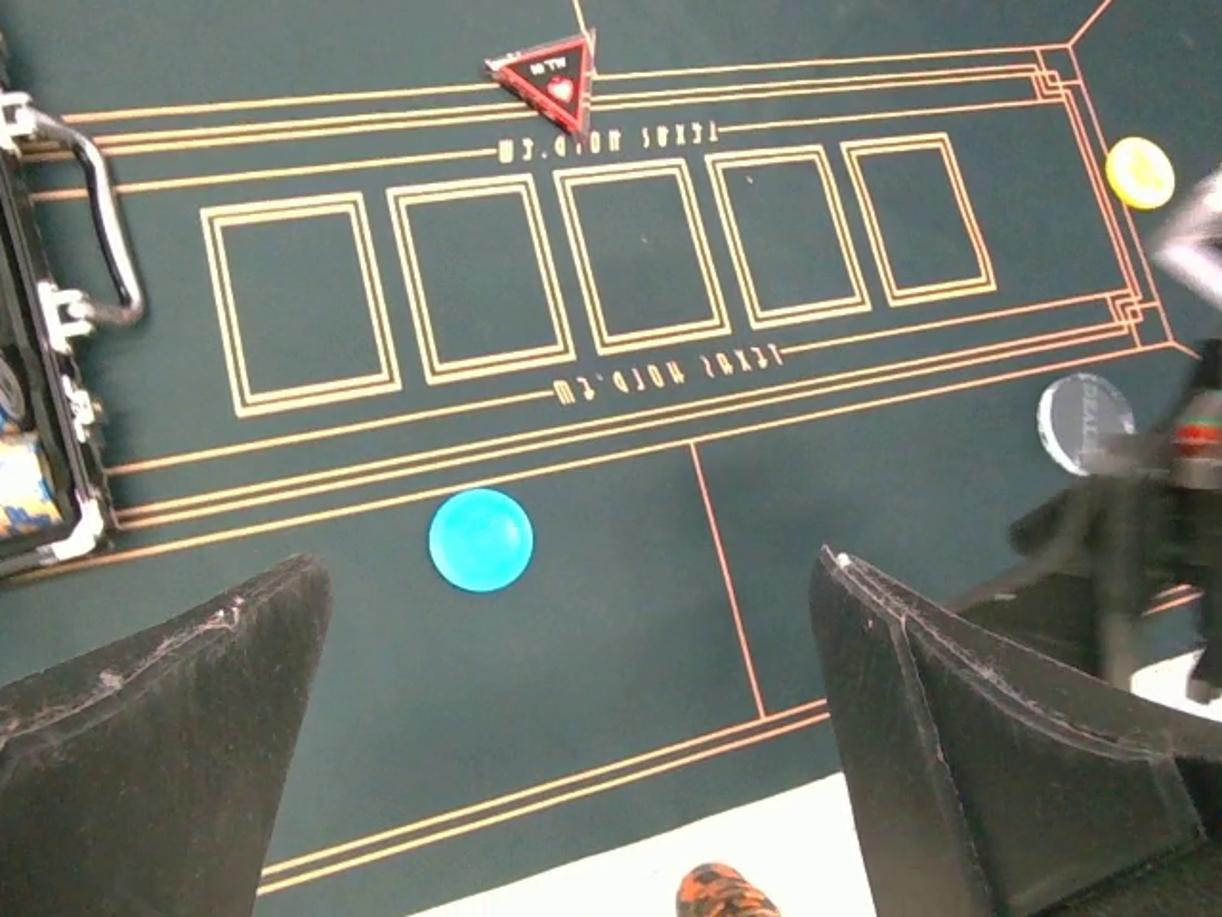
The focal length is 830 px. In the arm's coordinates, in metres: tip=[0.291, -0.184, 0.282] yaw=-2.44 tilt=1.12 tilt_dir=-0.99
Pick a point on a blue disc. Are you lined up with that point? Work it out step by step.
Blue disc: at (478, 524)
Where the gripper would land, going straight down: (459, 631)
Gap right in the image ≈ 0.008 m
Gap up in the image ≈ 0.052 m
Image right, in the arm's axes = (cos(yaw), sin(yaw)) = (cos(-2.44), sin(-2.44)) = (-0.764, -0.645)
Image up, in the arm's axes = (-sin(yaw), cos(yaw)) = (0.645, -0.764)
Move = gap right × image right + gap up × image up = 0.008 × (-0.764, -0.645) + 0.052 × (0.645, -0.764) = (0.027, -0.045) m
New position = tip + move = (0.291, -0.184) + (0.027, -0.045) = (0.318, -0.229) m
Distance to move = √(0.027² + (-0.045)²) = 0.052 m
Lined up (within 0.02 m)? 0.052 ≥ 0.02, so no
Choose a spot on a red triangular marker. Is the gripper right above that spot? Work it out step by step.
Red triangular marker: at (547, 75)
Where the gripper would land, going straight down: (459, 631)
Gap right in the image ≈ 0.037 m
Gap up in the image ≈ 0.307 m
Image right, in the arm's axes = (cos(yaw), sin(yaw)) = (cos(-2.44), sin(-2.44)) = (-0.764, -0.645)
Image up, in the arm's axes = (-sin(yaw), cos(yaw)) = (0.645, -0.764)
Move = gap right × image right + gap up × image up = 0.037 × (-0.764, -0.645) + 0.307 × (0.645, -0.764) = (0.170, -0.258) m
New position = tip + move = (0.291, -0.184) + (0.170, -0.258) = (0.461, -0.442) m
Distance to move = √(0.170² + (-0.258)²) = 0.309 m
Lined up (within 0.02 m)? 0.309 ≥ 0.02, so no
